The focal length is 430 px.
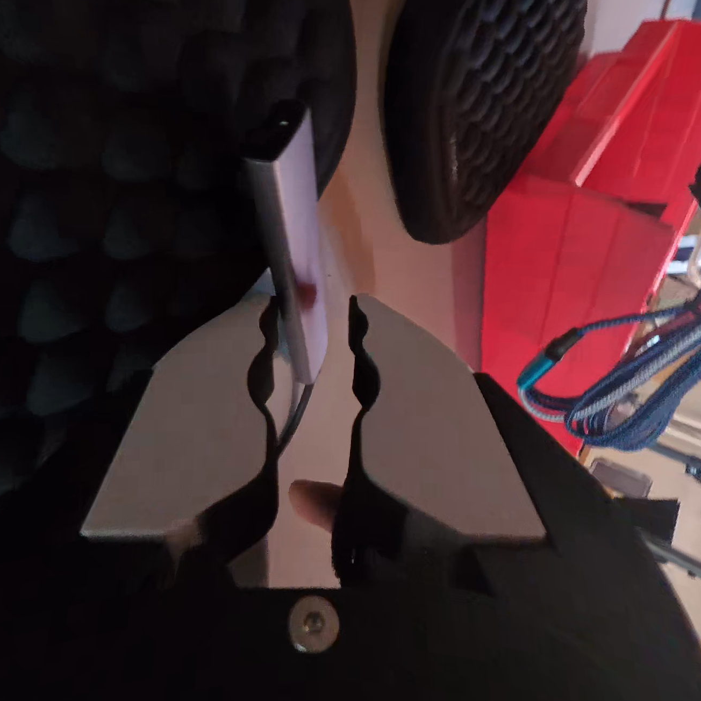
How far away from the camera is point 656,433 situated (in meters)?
0.187

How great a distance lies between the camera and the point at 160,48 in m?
0.078

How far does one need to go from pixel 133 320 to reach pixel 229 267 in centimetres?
3.0

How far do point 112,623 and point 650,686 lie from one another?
6.1 centimetres

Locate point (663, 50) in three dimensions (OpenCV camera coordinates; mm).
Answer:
(212, -207, 306)

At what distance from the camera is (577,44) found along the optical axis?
25.7 centimetres

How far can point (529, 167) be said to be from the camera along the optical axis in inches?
10.41

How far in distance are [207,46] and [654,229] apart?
23.2 centimetres

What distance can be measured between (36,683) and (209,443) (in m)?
0.037

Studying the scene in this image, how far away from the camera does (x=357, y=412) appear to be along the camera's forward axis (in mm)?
257

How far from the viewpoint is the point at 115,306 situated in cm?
8.9

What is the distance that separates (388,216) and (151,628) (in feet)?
0.601

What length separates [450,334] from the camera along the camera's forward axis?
339mm

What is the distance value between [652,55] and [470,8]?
0.709 ft

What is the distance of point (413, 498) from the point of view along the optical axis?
2.80 inches

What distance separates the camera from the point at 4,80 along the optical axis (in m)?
0.061

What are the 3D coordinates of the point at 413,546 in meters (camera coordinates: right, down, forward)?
(0.009, 0.030, 0.071)

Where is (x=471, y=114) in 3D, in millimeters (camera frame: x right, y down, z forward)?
(51, -104, 188)
